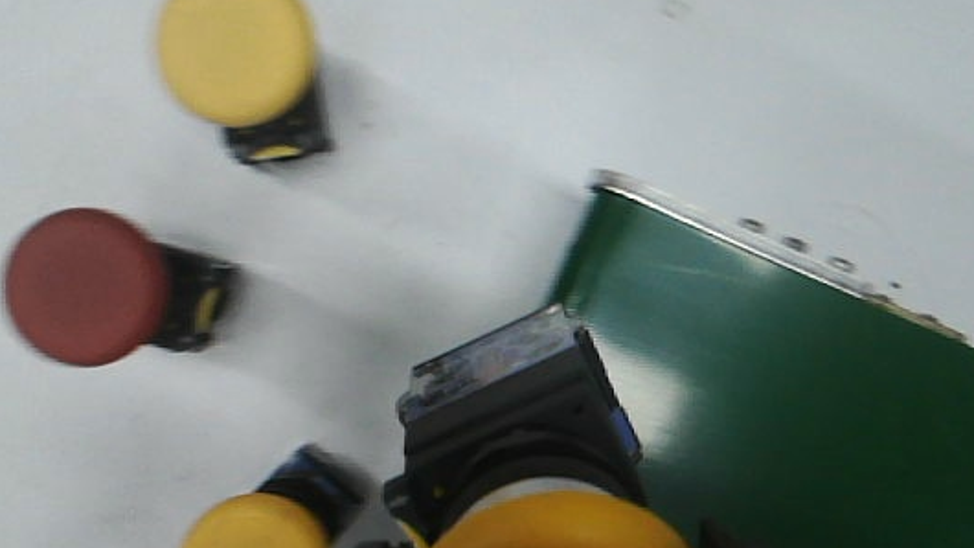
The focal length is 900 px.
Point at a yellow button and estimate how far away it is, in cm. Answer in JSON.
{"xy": [237, 54], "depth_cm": 22.0}
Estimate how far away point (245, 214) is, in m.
0.30
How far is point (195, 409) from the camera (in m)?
0.30
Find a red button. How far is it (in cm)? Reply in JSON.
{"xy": [85, 274], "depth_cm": 22.0}
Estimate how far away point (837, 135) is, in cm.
31.3
